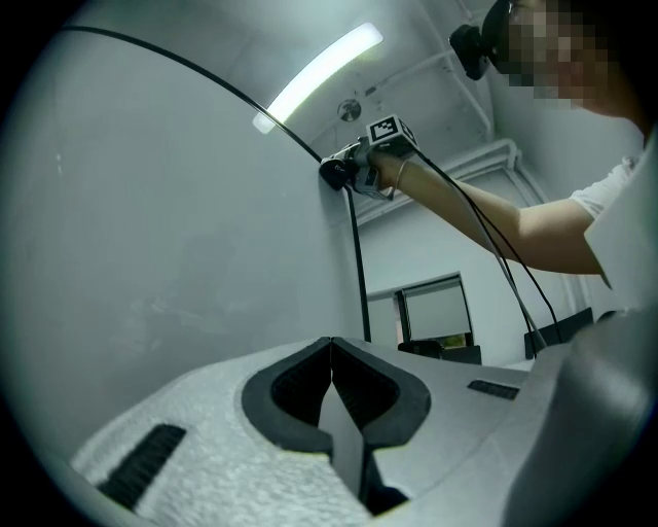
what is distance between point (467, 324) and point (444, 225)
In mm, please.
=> 1155 mm.
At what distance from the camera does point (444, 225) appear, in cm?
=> 157.3 cm.
